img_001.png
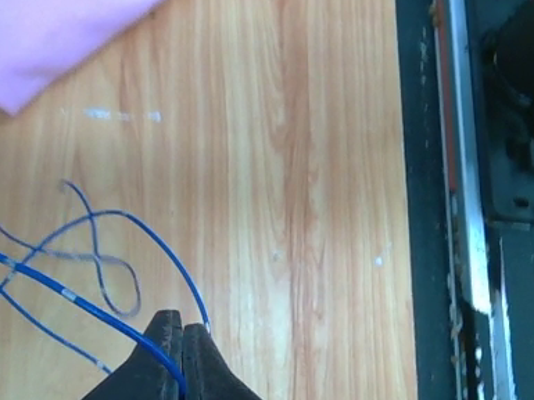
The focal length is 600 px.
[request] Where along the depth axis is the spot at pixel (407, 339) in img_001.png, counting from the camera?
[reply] 330 mm
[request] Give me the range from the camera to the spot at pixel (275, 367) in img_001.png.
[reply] 307 mm
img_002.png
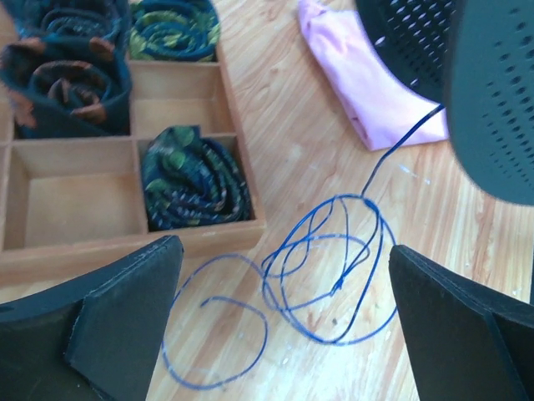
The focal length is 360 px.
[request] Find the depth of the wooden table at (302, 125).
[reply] 405 mm
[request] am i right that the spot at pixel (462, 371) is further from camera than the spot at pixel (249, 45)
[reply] no
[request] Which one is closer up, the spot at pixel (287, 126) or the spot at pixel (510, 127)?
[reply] the spot at pixel (510, 127)
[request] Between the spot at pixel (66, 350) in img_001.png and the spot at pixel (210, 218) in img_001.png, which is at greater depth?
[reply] the spot at pixel (210, 218) in img_001.png
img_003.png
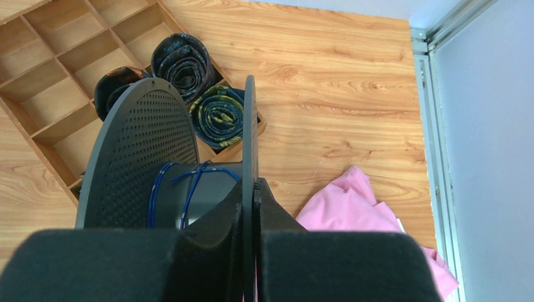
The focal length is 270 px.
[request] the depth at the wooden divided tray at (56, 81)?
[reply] 407 mm
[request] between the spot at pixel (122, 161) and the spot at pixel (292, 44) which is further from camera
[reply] the spot at pixel (292, 44)
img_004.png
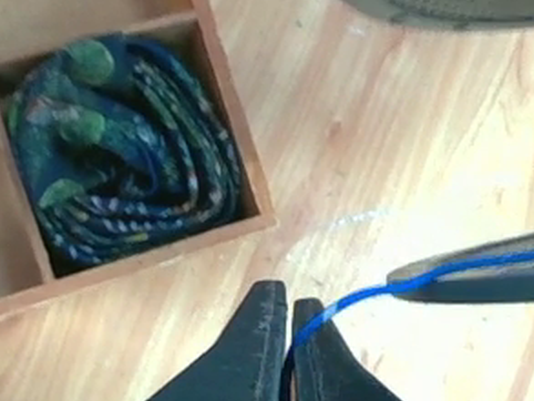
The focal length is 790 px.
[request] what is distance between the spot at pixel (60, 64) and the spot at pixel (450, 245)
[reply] 206 mm
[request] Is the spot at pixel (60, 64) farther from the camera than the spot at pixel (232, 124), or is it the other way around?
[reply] the spot at pixel (232, 124)
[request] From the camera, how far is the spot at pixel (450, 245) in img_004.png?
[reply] 379 mm
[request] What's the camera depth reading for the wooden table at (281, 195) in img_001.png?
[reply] 340 mm
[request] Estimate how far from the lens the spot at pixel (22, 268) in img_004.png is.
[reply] 321 mm
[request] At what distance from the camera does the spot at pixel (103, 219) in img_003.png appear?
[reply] 112 mm
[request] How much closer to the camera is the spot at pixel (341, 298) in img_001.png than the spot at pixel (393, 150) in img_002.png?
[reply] 78 mm
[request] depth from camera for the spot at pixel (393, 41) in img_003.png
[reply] 512 mm
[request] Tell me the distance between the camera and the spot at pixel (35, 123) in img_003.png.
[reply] 390 mm
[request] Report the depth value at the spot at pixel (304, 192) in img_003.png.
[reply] 419 mm
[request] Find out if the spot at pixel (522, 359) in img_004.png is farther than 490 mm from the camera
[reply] no
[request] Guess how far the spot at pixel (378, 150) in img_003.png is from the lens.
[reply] 452 mm
